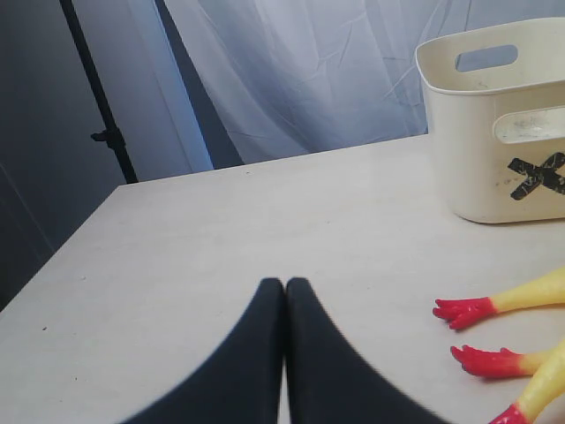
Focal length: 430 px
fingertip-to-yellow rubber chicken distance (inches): 11.6
